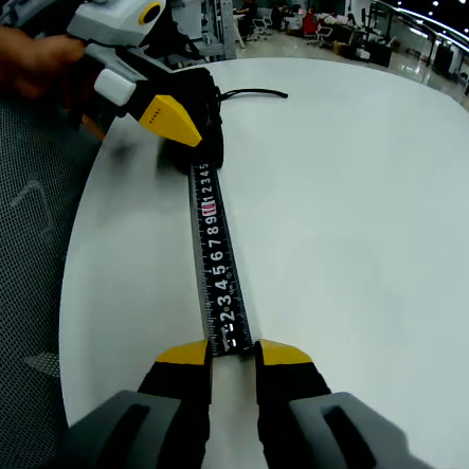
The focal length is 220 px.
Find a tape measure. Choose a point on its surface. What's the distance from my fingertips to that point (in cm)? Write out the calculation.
Where the fingertips would meet: at (241, 338), depth ≈ 12.5 cm
Tape measure: at (223, 312), depth ≈ 12.2 cm
Ahead = object depth − fingertip depth = 12.2 − 12.5 = -0.3 cm
Right of the fingertips ≈ -1.0 cm
Down from the fingertips ≈ -1.9 cm
Straight-line distance = √(ahead² + right² + down²) = √((-0.3)² + (-1.0)² + (-1.9)²) = 2.2 cm
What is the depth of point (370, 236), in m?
0.159
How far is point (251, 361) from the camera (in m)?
0.119
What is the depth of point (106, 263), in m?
0.161
